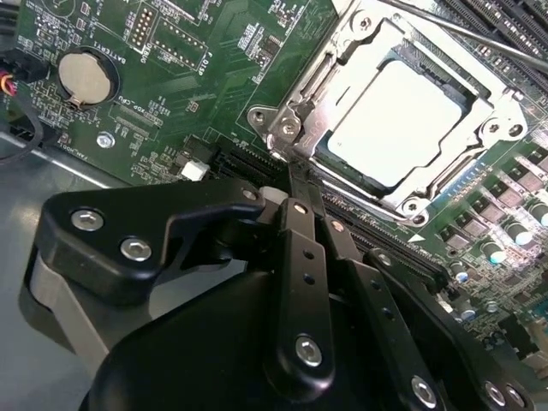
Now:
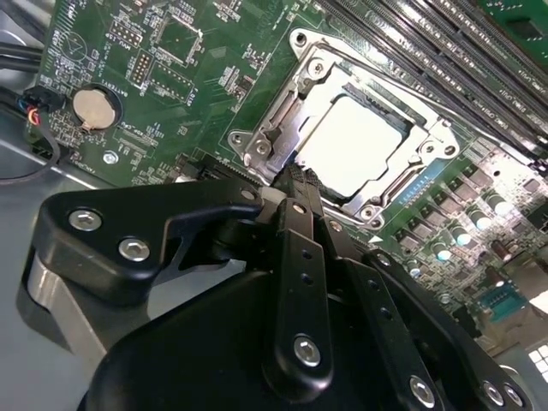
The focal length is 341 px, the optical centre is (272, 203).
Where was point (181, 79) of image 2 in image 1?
[192, 40]
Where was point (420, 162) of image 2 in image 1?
[480, 144]
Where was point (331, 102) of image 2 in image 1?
[378, 68]
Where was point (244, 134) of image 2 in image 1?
[267, 110]
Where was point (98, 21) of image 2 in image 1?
out of view
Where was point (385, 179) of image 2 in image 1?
[436, 165]
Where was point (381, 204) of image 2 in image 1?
[428, 196]
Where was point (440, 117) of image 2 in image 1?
[508, 89]
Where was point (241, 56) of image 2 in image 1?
[267, 11]
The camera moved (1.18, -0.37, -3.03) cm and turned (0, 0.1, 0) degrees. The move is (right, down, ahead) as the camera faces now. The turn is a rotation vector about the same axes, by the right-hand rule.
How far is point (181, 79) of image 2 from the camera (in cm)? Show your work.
In image 1: (192, 40)
Lens distortion: small
Without the rotation = (192, 40) rotated by (0, -0.1, 0) degrees = (191, 40)
Parallax in y = 40 - 79 = -39 px
Pixels from centre = 40 - 203 = -163 px
Depth = (focal length * move down - pixels from centre * move ahead) / parallax = (341 * (-0.37) - (-163) * (-3.03)) / (-39) = (-126.17 - 493.89) / (-39) = -620.06 / (-39) = 15.9 cm
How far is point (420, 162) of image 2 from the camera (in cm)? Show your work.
In image 1: (480, 144)
Lens distortion: small
Without the rotation = (480, 144) rotated by (0, -0.1, 0) degrees = (479, 144)
Parallax in x = 479 - 420 = 59 px
Pixels from centre = 479 - 272 = 207 px
Depth = (focal length * move right - pixels from centre * move ahead) / parallax = (341 * 1.18 - 207 * (-3.03)) / 59 = (402.38 - (-627.21)) / 59 = 1029.59 / 59 = 17.5 cm
